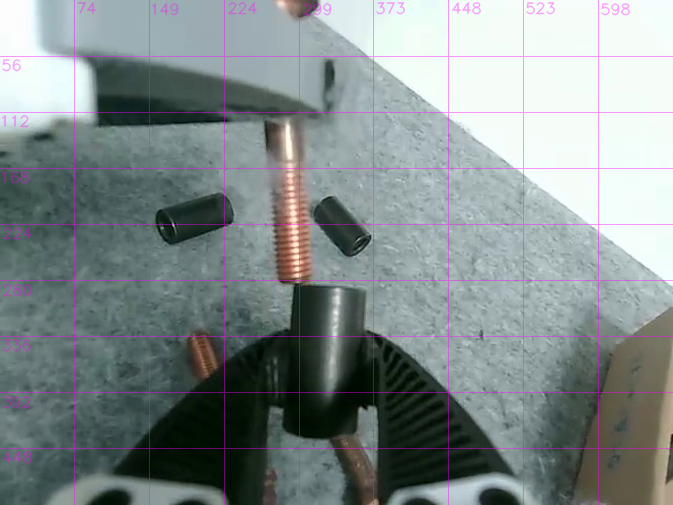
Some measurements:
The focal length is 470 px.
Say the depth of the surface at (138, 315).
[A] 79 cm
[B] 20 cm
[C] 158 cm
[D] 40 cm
B

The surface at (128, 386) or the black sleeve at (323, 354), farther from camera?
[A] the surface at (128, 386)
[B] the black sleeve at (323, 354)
A

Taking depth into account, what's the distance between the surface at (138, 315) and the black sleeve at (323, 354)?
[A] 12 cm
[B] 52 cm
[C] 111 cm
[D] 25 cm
A

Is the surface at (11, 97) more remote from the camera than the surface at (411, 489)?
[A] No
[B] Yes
A

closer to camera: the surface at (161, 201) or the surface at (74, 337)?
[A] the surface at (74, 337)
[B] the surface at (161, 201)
A

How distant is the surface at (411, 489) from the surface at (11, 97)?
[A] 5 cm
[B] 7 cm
B

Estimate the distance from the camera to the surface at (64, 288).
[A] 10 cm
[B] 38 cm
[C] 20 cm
C

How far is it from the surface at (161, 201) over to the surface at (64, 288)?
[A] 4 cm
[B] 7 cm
B

